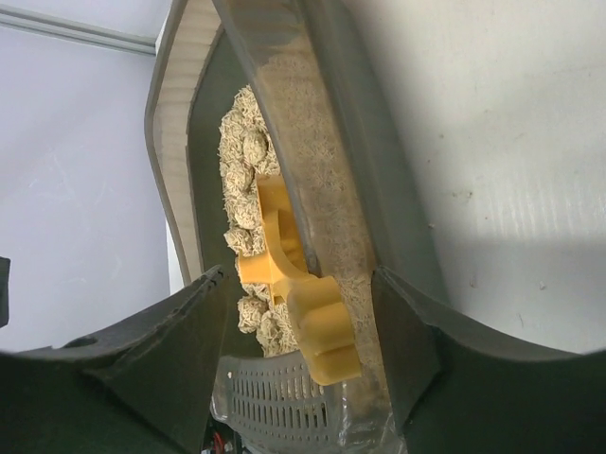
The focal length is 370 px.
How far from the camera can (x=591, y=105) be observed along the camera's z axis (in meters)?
0.154

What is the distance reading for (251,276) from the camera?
21.8cm

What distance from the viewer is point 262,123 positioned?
376mm

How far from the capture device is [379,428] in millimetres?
158

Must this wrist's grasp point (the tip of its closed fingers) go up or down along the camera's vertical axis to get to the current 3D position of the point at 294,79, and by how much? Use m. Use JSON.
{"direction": "up", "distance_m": 0.098}

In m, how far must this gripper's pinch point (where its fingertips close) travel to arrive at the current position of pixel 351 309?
0.034

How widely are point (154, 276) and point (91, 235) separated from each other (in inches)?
6.27

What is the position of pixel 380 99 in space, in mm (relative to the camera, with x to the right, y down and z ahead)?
(49, -84, 238)

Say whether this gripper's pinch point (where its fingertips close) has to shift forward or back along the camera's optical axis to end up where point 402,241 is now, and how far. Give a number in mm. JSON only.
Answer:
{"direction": "forward", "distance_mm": 35}

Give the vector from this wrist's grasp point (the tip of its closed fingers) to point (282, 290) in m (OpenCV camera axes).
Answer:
(-0.009, 0.011, 0.024)

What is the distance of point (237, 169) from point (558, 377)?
0.359 meters

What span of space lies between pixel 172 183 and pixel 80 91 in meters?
0.593

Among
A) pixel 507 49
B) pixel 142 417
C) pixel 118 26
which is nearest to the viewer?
pixel 142 417

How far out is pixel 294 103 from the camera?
0.635ft

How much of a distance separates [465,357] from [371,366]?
0.341ft

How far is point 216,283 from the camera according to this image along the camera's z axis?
121mm

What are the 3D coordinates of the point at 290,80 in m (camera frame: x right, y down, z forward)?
(-0.008, -0.080, 0.197)

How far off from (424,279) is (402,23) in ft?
0.542

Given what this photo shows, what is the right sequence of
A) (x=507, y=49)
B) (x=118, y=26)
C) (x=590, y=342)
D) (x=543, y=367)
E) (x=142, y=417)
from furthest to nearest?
1. (x=118, y=26)
2. (x=507, y=49)
3. (x=590, y=342)
4. (x=142, y=417)
5. (x=543, y=367)

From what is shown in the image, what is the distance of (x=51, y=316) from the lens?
72.3 centimetres

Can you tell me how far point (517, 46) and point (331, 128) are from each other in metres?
0.098

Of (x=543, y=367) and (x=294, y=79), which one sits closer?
(x=543, y=367)

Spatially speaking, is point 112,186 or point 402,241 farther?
point 112,186

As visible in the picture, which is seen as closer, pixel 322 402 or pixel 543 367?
pixel 543 367

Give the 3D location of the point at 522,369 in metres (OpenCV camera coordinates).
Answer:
(0.027, 0.017, 0.045)

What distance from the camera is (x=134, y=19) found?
0.776 m

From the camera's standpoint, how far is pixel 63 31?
0.770m
